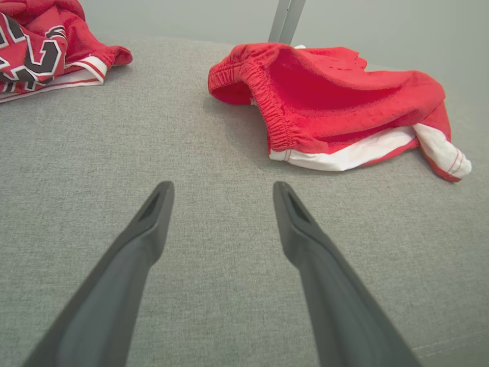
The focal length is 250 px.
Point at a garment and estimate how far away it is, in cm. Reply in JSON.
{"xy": [349, 115], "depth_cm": 25.4}
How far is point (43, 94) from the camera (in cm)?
25.2
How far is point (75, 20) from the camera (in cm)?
28.9
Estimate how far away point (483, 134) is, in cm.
35.6
